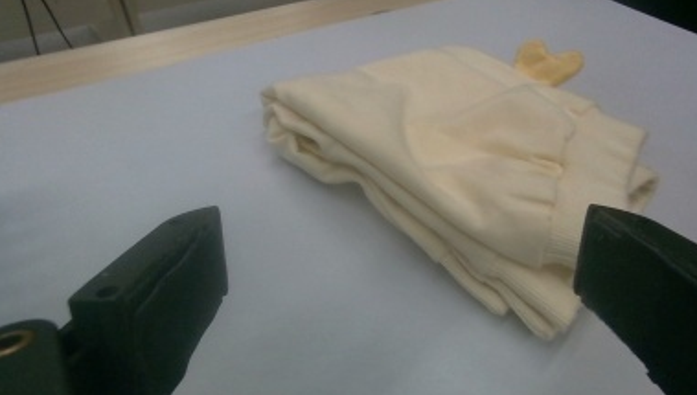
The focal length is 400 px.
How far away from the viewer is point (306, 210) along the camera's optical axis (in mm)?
218

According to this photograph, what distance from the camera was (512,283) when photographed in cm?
16.9

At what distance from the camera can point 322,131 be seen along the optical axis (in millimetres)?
211

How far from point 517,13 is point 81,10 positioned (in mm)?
1220

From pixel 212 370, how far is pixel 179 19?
1.46 m

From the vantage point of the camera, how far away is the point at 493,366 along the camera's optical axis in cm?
16.9

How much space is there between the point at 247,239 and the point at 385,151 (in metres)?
0.08

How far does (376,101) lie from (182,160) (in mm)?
118

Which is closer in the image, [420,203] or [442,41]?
[420,203]

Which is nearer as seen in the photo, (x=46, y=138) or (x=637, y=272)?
(x=637, y=272)

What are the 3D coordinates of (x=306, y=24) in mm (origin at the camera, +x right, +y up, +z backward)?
(-42, 173, -400)

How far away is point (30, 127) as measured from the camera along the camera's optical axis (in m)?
0.24

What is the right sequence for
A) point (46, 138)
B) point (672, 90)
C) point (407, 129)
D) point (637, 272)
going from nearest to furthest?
point (637, 272) → point (407, 129) → point (46, 138) → point (672, 90)

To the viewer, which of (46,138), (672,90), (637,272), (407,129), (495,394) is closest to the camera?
(637,272)

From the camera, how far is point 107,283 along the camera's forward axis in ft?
0.21

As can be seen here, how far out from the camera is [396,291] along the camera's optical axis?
189 mm

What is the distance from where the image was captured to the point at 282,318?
0.579ft

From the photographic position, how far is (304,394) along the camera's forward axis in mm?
157

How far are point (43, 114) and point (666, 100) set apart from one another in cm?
46.1

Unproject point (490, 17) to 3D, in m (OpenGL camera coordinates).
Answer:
(0.143, 0.181, -0.396)

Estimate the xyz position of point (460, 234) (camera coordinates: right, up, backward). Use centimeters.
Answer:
(4.9, -1.6, -17.3)

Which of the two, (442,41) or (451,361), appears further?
(442,41)

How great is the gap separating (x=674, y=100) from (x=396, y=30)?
0.24m
